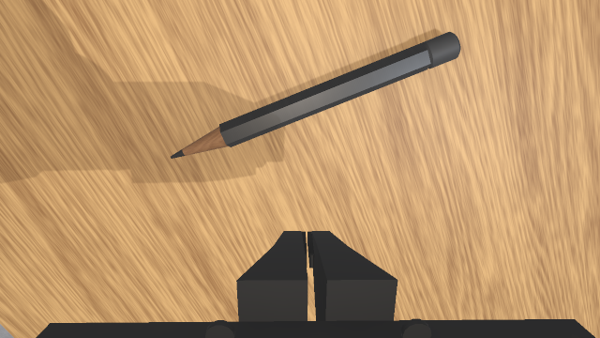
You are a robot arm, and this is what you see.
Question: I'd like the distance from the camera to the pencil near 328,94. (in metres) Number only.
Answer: 0.129

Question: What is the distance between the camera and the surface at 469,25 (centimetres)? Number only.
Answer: 13.3

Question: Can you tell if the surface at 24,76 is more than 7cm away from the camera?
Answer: Yes.

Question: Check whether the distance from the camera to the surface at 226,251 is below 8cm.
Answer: No.

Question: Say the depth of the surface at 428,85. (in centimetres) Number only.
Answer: 14.0

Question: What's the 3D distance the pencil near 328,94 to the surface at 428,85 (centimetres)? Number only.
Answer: 4.6

